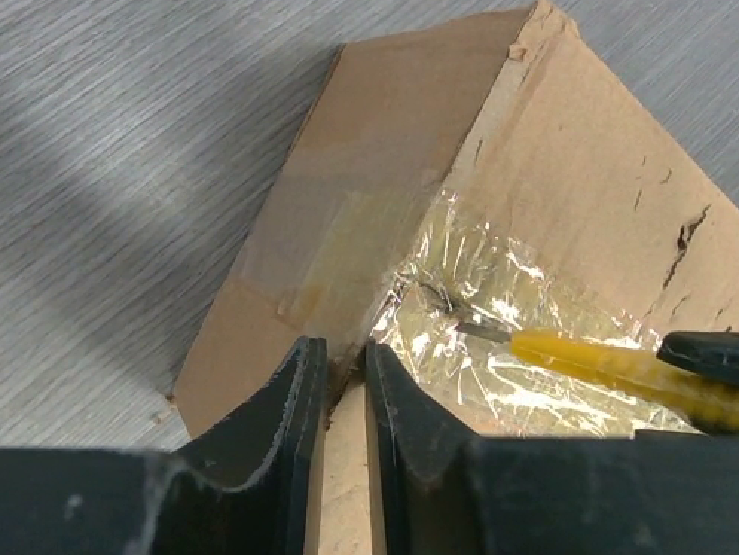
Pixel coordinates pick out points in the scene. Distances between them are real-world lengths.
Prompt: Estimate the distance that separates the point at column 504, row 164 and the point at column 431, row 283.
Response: My estimate is 4 centimetres.

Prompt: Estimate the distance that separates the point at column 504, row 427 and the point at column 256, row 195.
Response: My estimate is 13 centimetres.

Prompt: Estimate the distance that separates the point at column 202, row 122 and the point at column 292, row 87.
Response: My estimate is 4 centimetres.

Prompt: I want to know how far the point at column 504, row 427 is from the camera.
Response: About 18 centimetres.

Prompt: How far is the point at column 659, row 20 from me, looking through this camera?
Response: Looks like 33 centimetres.

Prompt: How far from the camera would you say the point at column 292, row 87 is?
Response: I'd estimate 23 centimetres.

